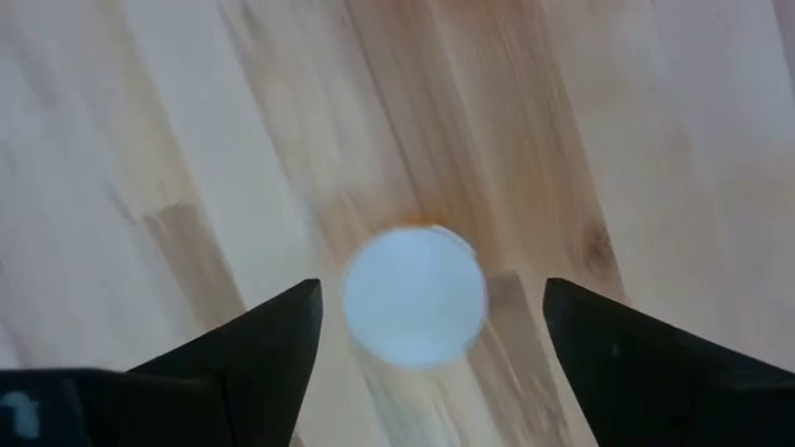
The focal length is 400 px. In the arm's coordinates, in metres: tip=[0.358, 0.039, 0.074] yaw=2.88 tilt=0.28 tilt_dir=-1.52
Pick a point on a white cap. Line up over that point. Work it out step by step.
White cap: pixel (415, 281)
Going straight down, the gripper lands at: (437, 286)
Gap right in the picture ≈ -0.007 m
Gap up in the picture ≈ 0.001 m
Picture right, in the arm's axes = (cos(yaw), sin(yaw)) = (cos(2.88), sin(2.88)) = (-0.966, 0.259)
Picture up, in the arm's axes = (-sin(yaw), cos(yaw)) = (-0.259, -0.966)
Move = gap right × picture right + gap up × picture up = -0.007 × (-0.966, 0.259) + 0.001 × (-0.259, -0.966) = (0.007, -0.003) m
Goal = tip + move = (0.358, 0.039) + (0.007, -0.003) = (0.365, 0.036) m
Distance to move = √(0.007² + (-0.003)²) = 0.008 m
Lined up already (within 0.02 m)? 0.008 < 0.02, so yes
